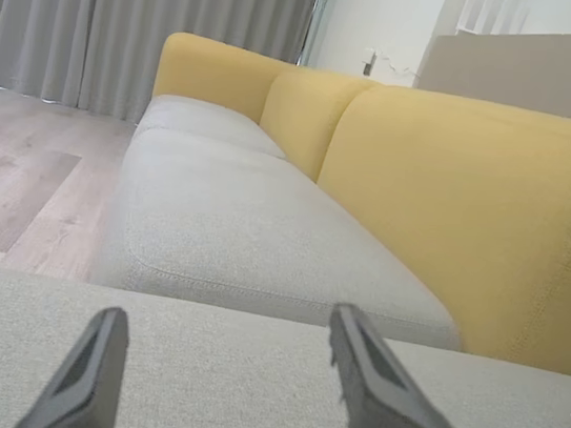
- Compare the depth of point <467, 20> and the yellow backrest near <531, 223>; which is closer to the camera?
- the yellow backrest near <531, 223>
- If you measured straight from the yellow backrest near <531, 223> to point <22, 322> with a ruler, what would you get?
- 0.72 metres
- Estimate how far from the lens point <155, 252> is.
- 0.69 metres
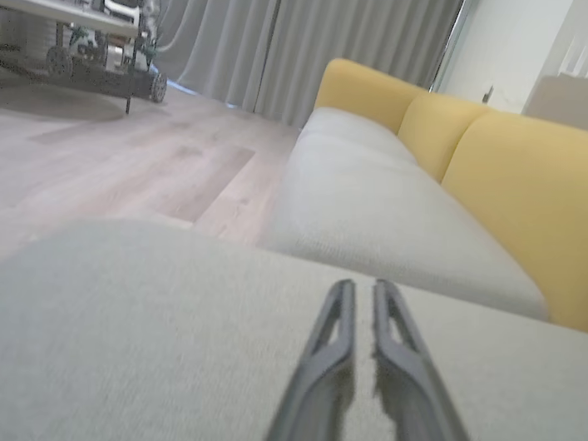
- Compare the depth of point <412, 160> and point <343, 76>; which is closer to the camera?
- point <412, 160>
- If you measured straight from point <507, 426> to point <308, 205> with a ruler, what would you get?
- 0.55 metres
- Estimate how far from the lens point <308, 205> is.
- 0.80 metres
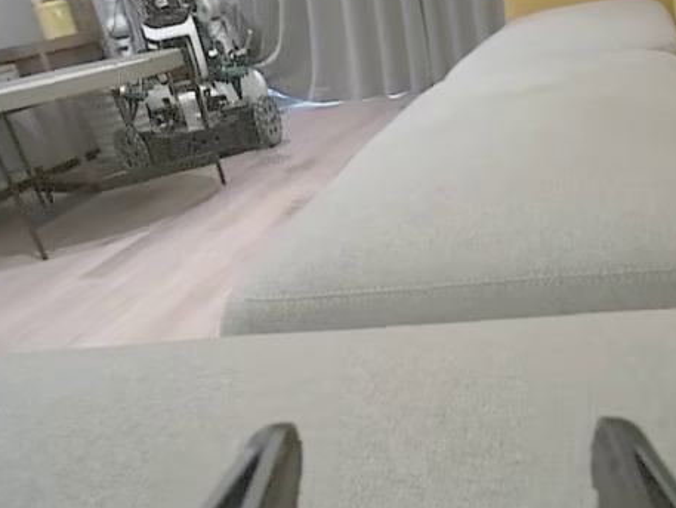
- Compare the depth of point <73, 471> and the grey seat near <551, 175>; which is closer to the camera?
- point <73, 471>
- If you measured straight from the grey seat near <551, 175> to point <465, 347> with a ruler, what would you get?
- 0.38 metres
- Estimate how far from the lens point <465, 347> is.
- 0.42 metres
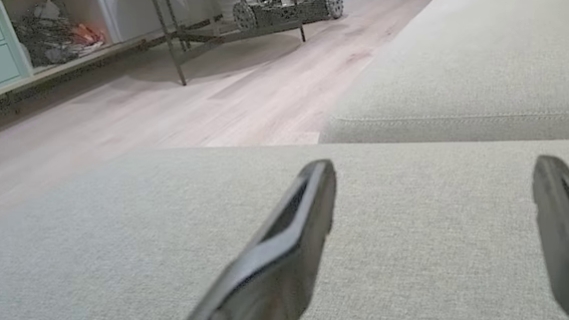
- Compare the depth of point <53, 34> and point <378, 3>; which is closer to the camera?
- point <53, 34>
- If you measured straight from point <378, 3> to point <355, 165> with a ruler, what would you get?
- 3.05 metres
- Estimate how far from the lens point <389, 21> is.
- 2.69 metres
